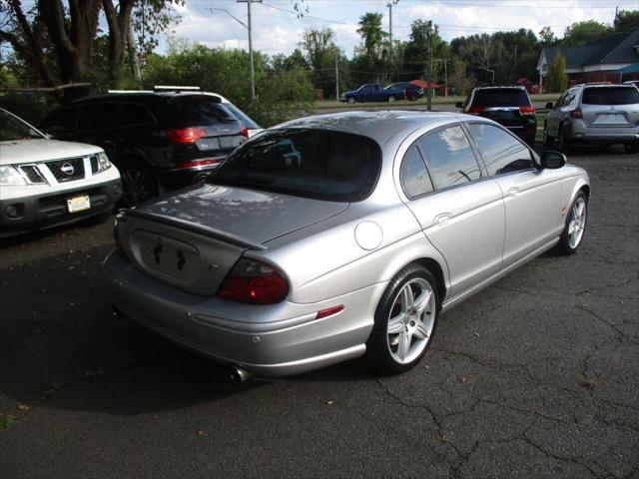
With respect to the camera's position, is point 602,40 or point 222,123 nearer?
point 222,123

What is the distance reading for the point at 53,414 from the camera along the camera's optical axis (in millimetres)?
3031

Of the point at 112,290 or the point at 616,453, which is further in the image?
the point at 112,290

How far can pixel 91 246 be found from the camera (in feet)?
20.2

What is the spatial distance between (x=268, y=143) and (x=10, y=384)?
7.32ft

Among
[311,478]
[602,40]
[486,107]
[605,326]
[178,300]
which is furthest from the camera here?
[602,40]

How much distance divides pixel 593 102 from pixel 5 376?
1263cm

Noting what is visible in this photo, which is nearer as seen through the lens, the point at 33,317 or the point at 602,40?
the point at 33,317

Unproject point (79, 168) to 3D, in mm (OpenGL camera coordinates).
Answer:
(-2645, 786, -6246)

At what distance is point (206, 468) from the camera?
258 cm

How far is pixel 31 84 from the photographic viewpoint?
44.7 ft

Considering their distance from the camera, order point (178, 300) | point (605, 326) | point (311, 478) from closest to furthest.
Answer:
1. point (311, 478)
2. point (178, 300)
3. point (605, 326)

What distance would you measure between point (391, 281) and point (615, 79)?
61.3m

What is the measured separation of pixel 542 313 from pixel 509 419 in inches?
60.7

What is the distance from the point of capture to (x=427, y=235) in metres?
3.41

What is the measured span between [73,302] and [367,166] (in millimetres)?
2714

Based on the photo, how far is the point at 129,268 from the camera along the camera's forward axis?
3412 millimetres

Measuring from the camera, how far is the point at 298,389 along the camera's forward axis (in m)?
3.26

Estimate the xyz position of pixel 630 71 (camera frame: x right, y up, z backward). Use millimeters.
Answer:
(22800, 12333, -41562)

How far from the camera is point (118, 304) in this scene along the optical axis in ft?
11.3

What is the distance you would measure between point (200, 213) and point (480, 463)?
76.6 inches

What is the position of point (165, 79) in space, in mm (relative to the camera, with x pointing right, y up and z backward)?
(-4974, 5167, -18281)

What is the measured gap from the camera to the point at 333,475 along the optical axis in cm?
253
